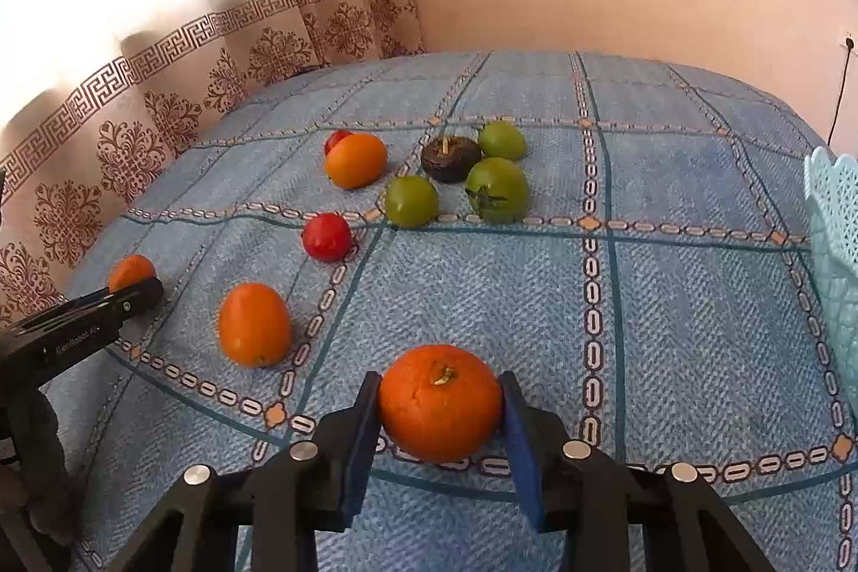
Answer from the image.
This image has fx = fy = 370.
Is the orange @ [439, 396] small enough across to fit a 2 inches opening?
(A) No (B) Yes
B
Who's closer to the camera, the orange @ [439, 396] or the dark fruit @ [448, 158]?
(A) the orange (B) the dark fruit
A
